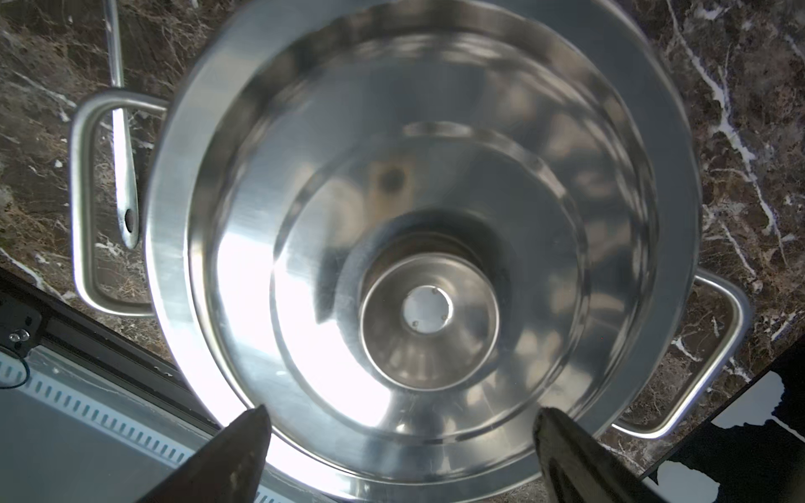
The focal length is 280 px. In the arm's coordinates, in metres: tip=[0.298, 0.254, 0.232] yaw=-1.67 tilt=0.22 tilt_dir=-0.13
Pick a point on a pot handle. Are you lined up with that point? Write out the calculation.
Pot handle: pixel (113, 98)
Where the gripper would land: (400, 357)
Offset right in the image ≈ -0.113 m
Offset up in the image ≈ 0.101 m
Image right, in the arm's axes = (cos(yaw), sin(yaw)) = (cos(-1.67), sin(-1.67)) = (-0.099, -0.995)
Image up, in the arm's axes = (-sin(yaw), cos(yaw)) = (0.995, -0.099)
Move = offset right × image right + offset up × image up = -0.113 × (-0.099, -0.995) + 0.101 × (0.995, -0.099) = (0.112, 0.102) m
New position = tip + move = (0.298, 0.254) + (0.112, 0.102) = (0.410, 0.356) m
Length of the move = √(0.112² + 0.102²) = 0.151 m
Lined up (within 0.02 m)? 0.151 ≥ 0.02, so no
